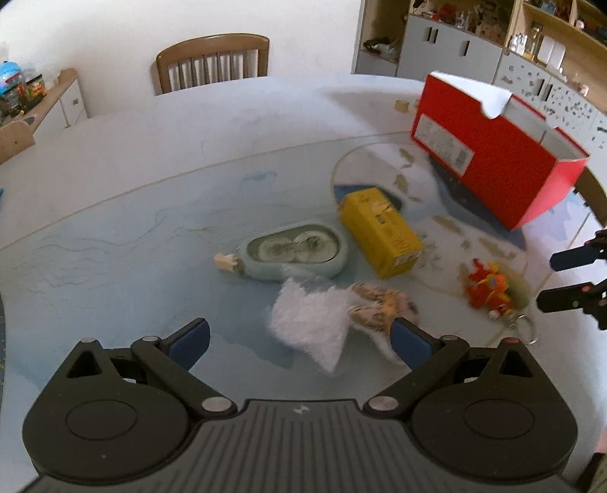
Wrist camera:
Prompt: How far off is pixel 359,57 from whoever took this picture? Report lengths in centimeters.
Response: ~259.6 centimeters.

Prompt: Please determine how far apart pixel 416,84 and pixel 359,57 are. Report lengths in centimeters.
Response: ~266.8 centimeters.

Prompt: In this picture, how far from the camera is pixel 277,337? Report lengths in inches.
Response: ~7.2 inches.

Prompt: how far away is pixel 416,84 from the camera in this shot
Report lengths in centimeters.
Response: ~61.3 centimeters.

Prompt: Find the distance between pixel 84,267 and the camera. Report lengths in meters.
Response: ~0.202 meters.

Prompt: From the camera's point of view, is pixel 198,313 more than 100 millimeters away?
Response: Yes.

